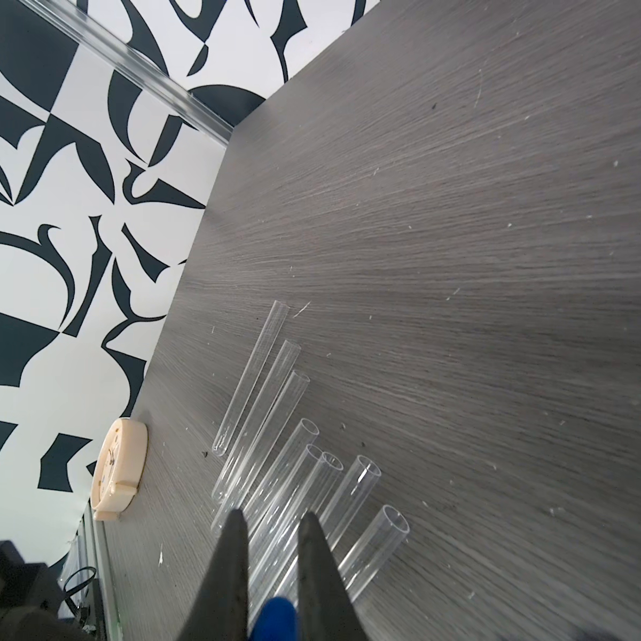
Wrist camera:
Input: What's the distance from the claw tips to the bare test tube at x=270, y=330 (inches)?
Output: 10.6 inches away.
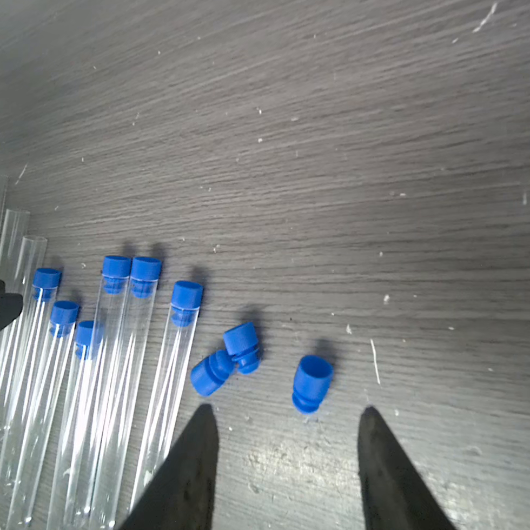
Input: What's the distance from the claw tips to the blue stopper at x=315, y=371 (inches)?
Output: 2.4 inches away.
